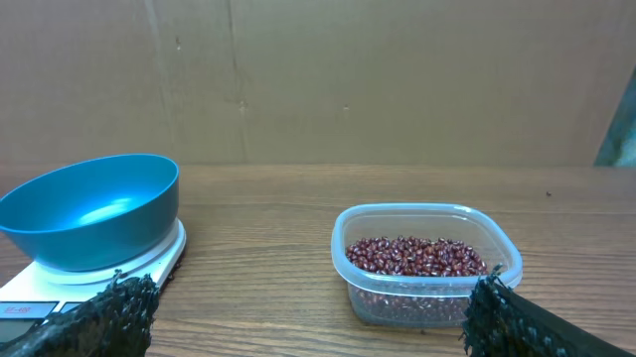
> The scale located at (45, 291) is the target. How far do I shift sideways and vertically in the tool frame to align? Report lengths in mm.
266 mm left / 162 mm down.
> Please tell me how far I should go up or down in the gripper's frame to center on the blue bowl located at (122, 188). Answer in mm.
116 mm down.
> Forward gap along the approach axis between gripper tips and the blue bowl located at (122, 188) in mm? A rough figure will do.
About 297 mm.
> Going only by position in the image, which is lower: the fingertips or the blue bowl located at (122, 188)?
The fingertips.
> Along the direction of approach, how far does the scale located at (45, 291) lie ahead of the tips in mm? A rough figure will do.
About 165 mm.
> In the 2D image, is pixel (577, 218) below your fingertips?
No.
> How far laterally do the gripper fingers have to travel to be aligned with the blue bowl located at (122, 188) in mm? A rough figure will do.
252 mm left.
